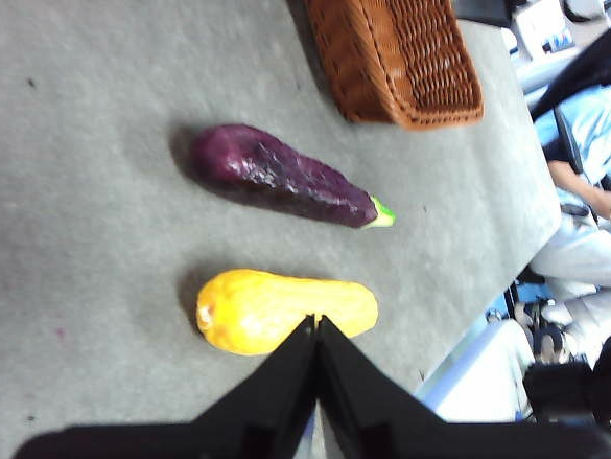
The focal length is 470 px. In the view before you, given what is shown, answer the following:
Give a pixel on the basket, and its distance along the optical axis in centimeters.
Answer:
[397, 51], 47.7 centimeters

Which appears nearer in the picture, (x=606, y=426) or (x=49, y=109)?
(x=49, y=109)

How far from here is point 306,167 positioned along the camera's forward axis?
0.946 ft

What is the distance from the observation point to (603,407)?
466 mm

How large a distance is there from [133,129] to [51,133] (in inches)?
1.61

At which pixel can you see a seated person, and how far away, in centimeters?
(590, 183), 149.0 centimeters

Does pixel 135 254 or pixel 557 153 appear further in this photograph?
pixel 557 153

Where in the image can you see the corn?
[288, 311]

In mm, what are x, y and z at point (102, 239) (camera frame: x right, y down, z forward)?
(-92, 5, 219)

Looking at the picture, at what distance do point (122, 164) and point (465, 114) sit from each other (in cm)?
31.0

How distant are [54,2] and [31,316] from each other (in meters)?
0.150

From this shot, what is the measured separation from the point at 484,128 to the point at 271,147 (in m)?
0.484

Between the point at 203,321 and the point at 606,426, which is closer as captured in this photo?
the point at 203,321

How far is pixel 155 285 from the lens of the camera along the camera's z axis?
232 millimetres

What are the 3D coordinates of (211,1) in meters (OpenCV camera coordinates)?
(-0.061, -0.149, 0.314)

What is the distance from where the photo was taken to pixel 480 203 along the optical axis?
22.72 inches

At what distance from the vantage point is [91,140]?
22.8 cm

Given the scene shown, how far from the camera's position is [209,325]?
223 millimetres

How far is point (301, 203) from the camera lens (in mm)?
290

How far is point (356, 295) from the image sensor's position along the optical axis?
295 millimetres
